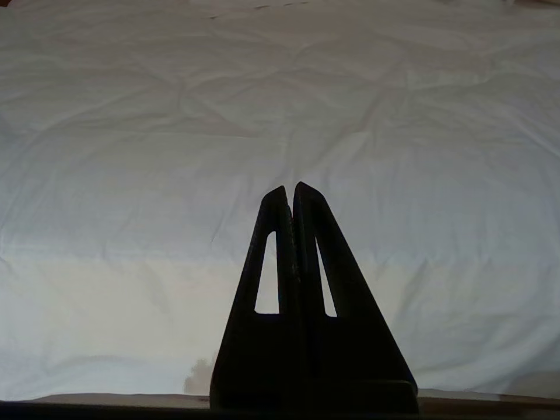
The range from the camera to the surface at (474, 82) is 54 centimetres.
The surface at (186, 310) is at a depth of 37 centimetres.
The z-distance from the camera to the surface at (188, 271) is 35 centimetres.
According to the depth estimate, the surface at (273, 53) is 61 centimetres from the camera.
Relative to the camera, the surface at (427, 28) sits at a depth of 68 centimetres.
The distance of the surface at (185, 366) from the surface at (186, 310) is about 9 centimetres.
